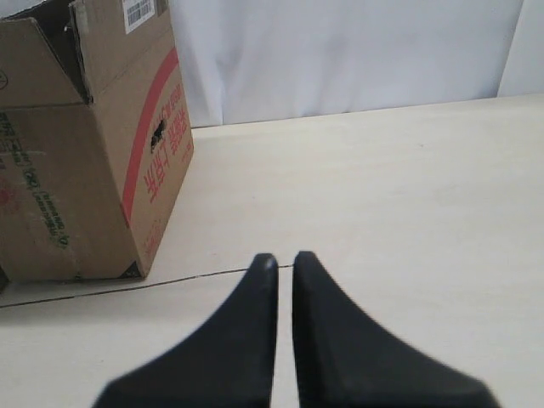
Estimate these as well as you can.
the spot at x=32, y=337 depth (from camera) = 35.4 cm
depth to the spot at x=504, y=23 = 62.5 cm
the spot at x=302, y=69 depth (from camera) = 64.9 cm
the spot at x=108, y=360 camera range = 32.8 cm
